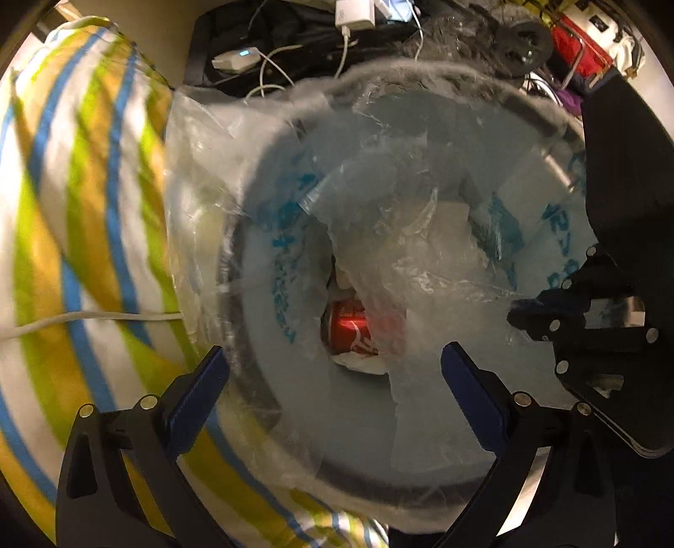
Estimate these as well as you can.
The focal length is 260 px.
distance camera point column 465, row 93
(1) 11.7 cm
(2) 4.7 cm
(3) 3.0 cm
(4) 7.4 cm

1

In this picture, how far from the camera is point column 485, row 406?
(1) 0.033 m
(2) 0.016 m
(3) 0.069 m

3

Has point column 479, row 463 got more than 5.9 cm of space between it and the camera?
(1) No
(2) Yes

2

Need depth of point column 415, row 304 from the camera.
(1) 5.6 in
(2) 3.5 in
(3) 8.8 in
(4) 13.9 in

3

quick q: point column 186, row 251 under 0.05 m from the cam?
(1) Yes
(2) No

2

